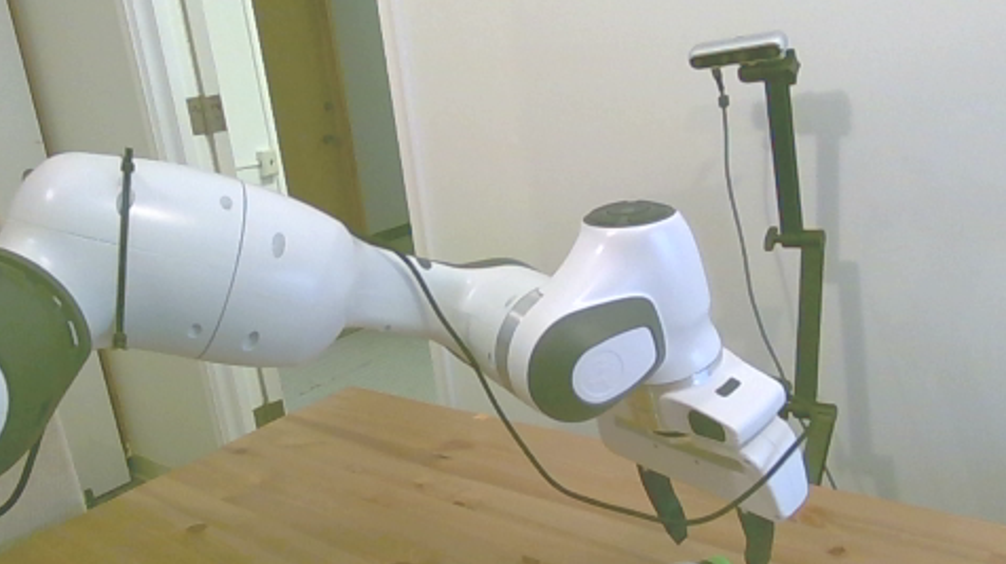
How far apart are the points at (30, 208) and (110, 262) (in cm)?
4.6
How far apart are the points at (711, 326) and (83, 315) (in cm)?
43.4
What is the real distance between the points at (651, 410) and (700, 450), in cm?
6.1
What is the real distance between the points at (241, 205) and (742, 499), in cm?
44.0
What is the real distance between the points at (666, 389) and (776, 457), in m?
0.091
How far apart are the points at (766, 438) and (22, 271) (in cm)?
49.5
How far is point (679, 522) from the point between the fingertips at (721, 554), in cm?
4.5
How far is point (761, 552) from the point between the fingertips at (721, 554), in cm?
6.4
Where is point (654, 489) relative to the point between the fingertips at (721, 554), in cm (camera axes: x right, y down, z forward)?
-5.8, -5.6, 1.4
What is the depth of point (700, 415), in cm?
61.6
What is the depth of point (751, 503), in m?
0.646
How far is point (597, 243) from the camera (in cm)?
59.1
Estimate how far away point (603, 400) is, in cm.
57.6
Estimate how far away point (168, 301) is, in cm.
43.6
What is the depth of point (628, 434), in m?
0.737
